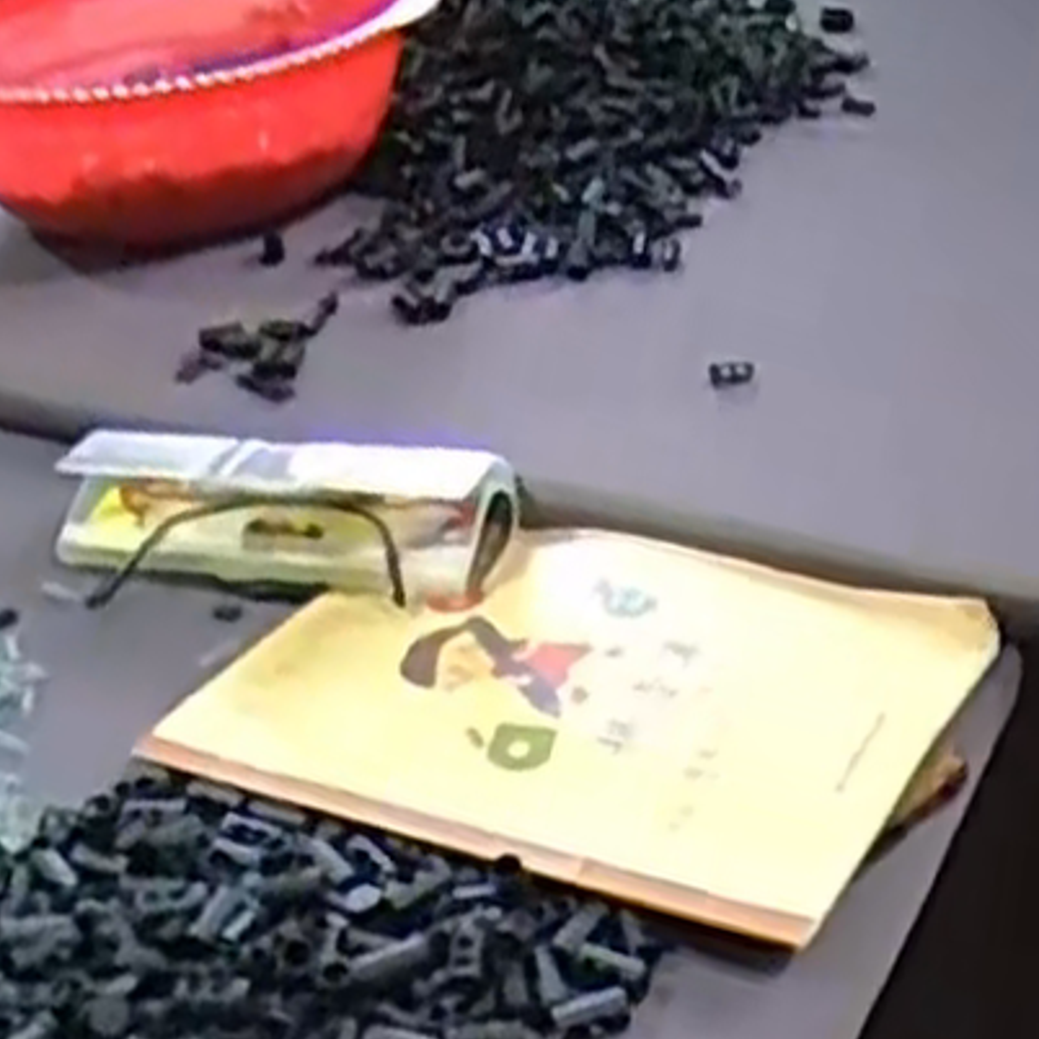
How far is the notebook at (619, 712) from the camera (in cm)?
54.0
